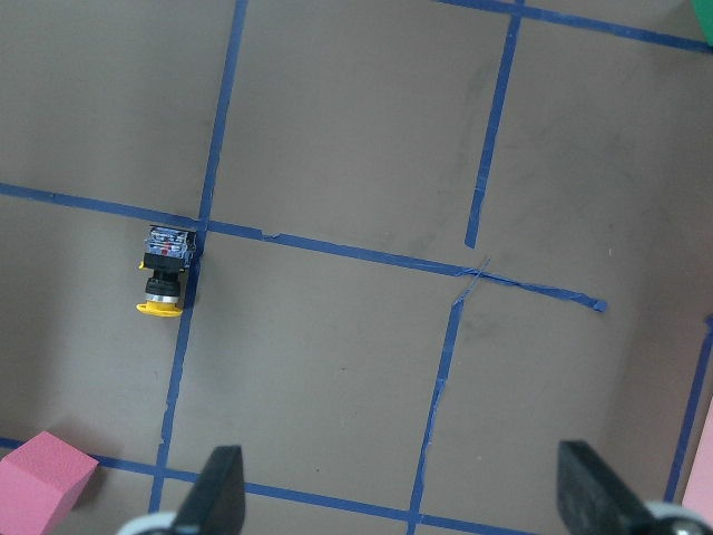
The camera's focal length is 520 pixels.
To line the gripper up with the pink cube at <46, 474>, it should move 10.9 in left and 5.6 in down.
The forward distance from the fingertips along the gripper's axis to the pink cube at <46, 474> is 10.1 in.
